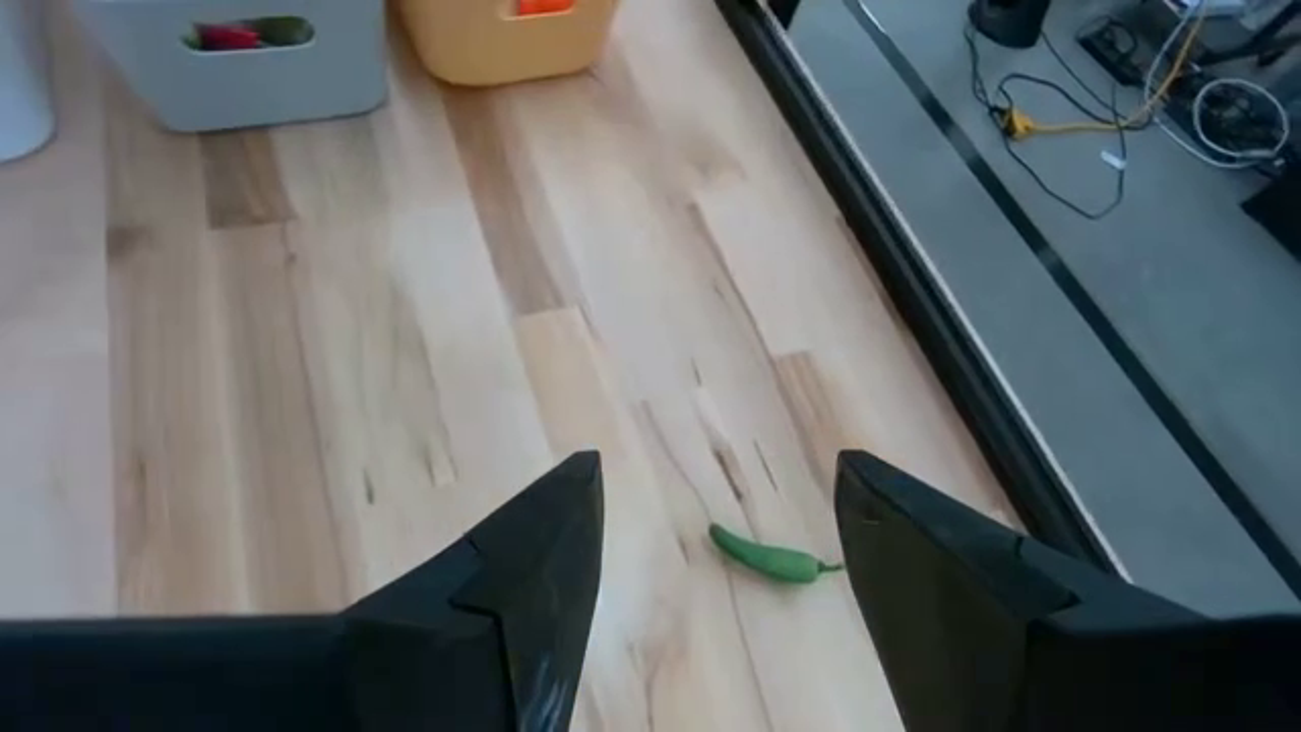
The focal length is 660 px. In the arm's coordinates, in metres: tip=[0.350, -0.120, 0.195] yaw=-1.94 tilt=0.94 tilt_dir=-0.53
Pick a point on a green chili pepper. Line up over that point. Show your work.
Green chili pepper: pixel (783, 566)
Where the gripper would land: (587, 663)
Error right in the picture ≈ 0.086 m
Error up in the picture ≈ 0.042 m
Picture right, in the arm's axes = (cos(yaw), sin(yaw)) = (cos(-1.94), sin(-1.94)) = (-0.361, -0.933)
Picture up, in the arm's axes = (-sin(yaw), cos(yaw)) = (0.933, -0.361)
Move = error right * picture right + error up * picture up = 0.086 * (-0.361, -0.933) + 0.042 * (0.933, -0.361) = (0.008, -0.095) m
Goal = tip + move = (0.350, -0.120) + (0.008, -0.095) = (0.358, -0.215) m
Length of the move = sqrt(0.008^2 + (-0.095)^2) = 0.095 m
Lined up already (within 0.02 m)? 0.095 >= 0.02, so no
